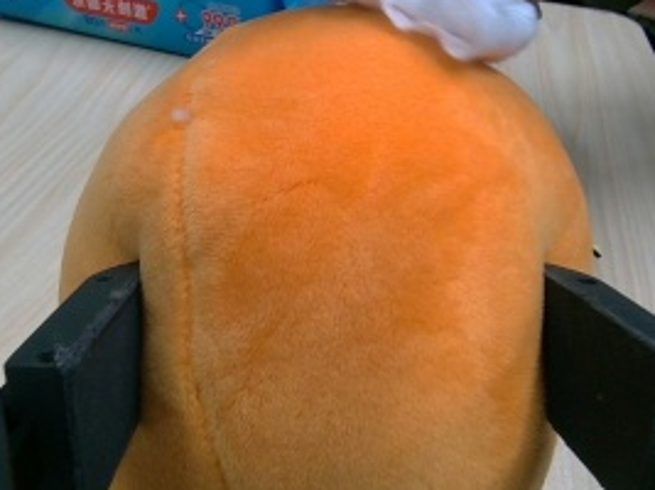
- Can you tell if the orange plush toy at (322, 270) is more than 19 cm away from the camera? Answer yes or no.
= no
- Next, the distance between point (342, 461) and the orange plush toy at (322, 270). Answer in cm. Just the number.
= 2.6
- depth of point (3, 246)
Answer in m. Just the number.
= 0.191
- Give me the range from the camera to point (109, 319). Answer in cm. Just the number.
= 6.9
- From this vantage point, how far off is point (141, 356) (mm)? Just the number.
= 79
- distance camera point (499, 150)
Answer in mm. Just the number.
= 88
